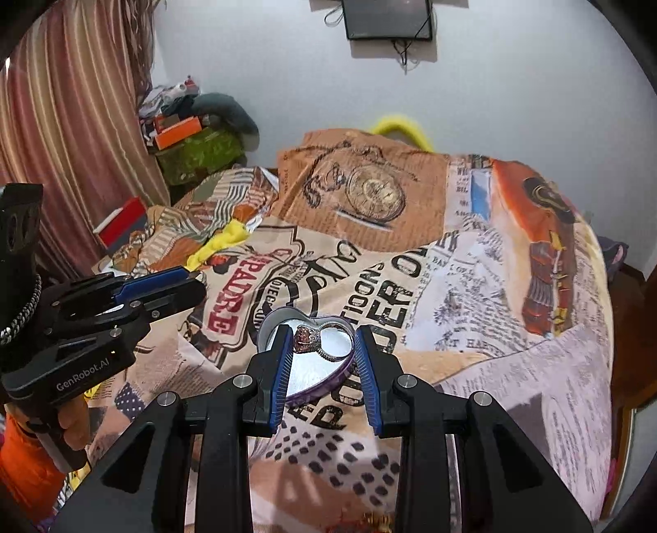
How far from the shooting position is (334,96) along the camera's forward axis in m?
1.10

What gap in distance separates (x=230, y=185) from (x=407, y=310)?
90.8cm

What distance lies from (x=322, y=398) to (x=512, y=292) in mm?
284

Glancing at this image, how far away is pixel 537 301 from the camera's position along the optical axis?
0.26m

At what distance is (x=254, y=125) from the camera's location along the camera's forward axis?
1.41 m

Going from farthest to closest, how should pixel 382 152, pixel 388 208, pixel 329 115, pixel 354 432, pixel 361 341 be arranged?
pixel 329 115 > pixel 382 152 > pixel 388 208 > pixel 354 432 > pixel 361 341

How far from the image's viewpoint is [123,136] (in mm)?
1115

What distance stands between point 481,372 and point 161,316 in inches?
9.71

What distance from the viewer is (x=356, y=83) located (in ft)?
3.30

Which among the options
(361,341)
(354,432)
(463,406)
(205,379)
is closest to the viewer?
(463,406)

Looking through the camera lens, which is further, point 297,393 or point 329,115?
point 329,115

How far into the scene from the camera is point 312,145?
0.51 m

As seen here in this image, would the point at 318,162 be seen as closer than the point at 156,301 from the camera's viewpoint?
No

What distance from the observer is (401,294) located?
292mm

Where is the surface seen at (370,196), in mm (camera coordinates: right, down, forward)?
(101, -151, 491)

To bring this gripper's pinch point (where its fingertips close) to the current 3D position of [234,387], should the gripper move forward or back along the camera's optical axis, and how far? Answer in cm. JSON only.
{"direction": "back", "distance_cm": 5.4}

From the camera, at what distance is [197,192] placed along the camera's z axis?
1000mm

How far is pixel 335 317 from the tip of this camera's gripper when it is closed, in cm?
11.9

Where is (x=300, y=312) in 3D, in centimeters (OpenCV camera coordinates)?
(-2.1, 4.2, 26.2)

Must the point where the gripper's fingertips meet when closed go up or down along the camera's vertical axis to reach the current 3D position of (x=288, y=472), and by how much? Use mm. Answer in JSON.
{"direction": "down", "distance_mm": 116}

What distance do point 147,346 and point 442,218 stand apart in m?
0.58

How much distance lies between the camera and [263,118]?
4.464 ft

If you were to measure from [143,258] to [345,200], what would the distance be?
2.191ft

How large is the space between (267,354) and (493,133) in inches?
52.96

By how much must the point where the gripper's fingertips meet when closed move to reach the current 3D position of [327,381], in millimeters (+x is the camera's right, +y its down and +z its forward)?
(6, 63, 84)

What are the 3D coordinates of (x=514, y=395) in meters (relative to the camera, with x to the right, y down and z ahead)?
(0.177, 0.114, 0.159)

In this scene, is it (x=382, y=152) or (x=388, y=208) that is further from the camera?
(x=382, y=152)
